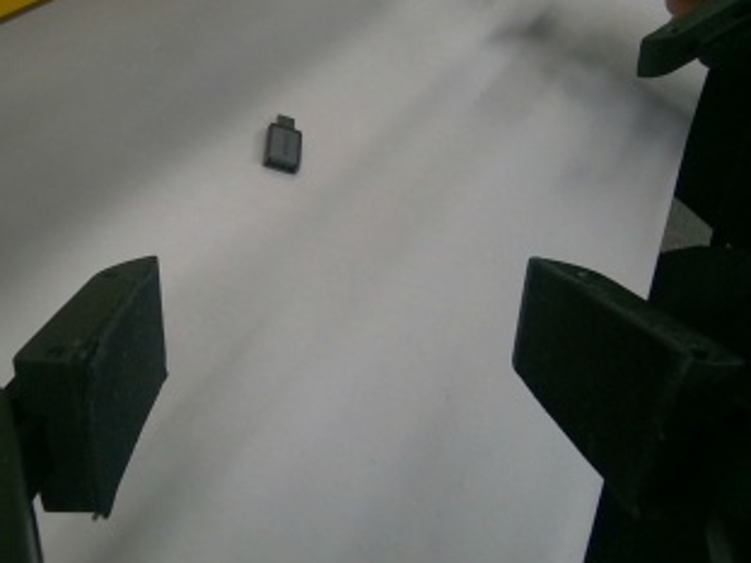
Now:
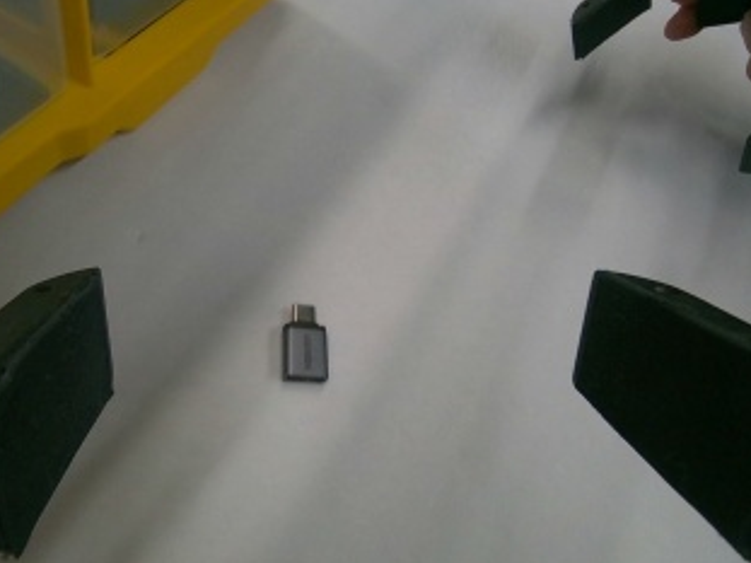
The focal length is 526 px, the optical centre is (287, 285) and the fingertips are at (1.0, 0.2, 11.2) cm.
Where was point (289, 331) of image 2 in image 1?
[273, 129]
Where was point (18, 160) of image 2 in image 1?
out of view
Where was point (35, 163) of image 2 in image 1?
out of view
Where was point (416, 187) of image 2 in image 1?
[388, 63]
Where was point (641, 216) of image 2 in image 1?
[569, 127]
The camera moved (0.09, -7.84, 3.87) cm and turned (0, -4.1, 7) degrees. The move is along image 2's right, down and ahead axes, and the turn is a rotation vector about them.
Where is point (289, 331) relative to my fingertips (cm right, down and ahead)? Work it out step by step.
Same point in image 1: (273, 129)
Lens distortion: small
Corrected for the turn = (273, 129) rotated by (0, 4.1, -7) degrees = (292, 130)
Disparity in y = 130 - 331 = -201 px
Pixels from centre = 130 - 285 = -155 px
Depth = (focal length × move down - pixels from centre × move ahead) / disparity = (526 × (-7.84) - (-155) × 3.87) / (-201) = (-4123.84 - (-599.85)) / (-201) = -3523.99 / (-201) = 17.5 cm
Right of the camera = (x - centre x) × depth / focal length = (289 - 287) × 17.5 / 526 = 0.1 cm
Down from the camera = (y - centre y) × depth / focal length = (331 - 285) × 17.5 / 526 = 1.5 cm
Offset = (right, down, depth) - fingertips = (0.1, 1.5, 17.5) - (1.0, 0.2, 11.2) = (-0.9, 1.3, 6.3) cm
Between the fingers? no
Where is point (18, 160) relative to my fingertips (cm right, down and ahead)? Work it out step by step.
Same point in image 1: out of view, so can't triangulate
Depth ≈ 15.8 cm
Right of the camera = (x - centre x) × depth / focal length = (18 - 287) × 15.8 / 526 = -8.1 cm
Down from the camera = (y - centre y) × depth / focal length = (160 - 285) × 15.8 / 526 = -3.8 cm
Offset = (right, down, depth) - fingertips = (-8.1, -3.8, 15.8) - (1.0, 0.2, 11.2) = (-9.1, -4.0, 4.6) cm
Between the fingers? no
